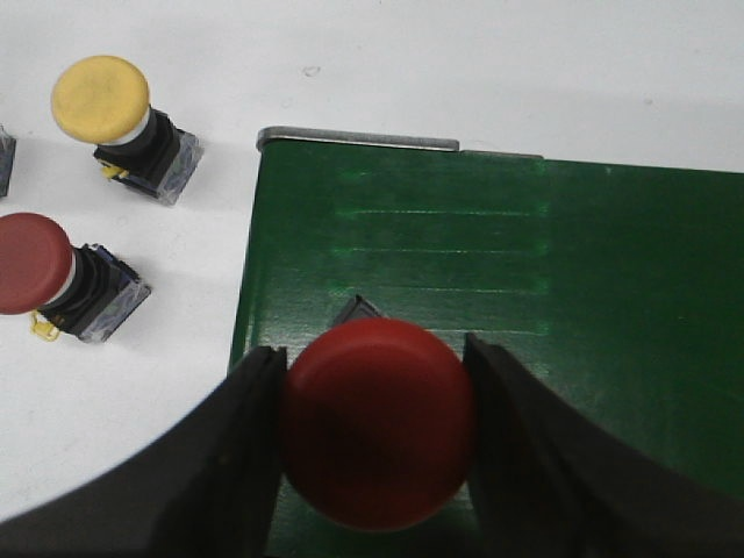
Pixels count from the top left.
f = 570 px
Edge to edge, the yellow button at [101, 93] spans 3.7 centimetres.
